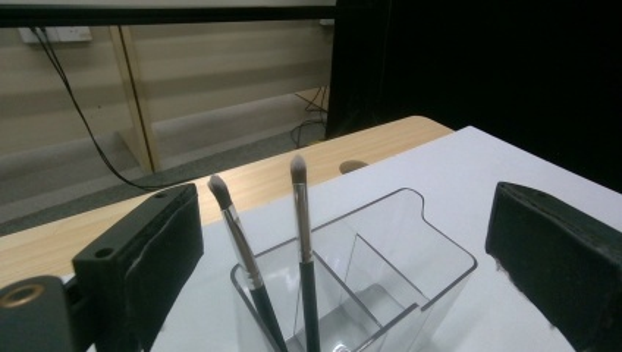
The range from the camera to the surface at (87, 239) is 30 centimetres.
Between the surface at (66, 113) and the surface at (129, 143), the one lying at greater depth is the surface at (129, 143).
The image puts the surface at (62, 222) at a depth of 32 centimetres.
The surface at (583, 336) lies at roughly 7 centimetres from the camera.
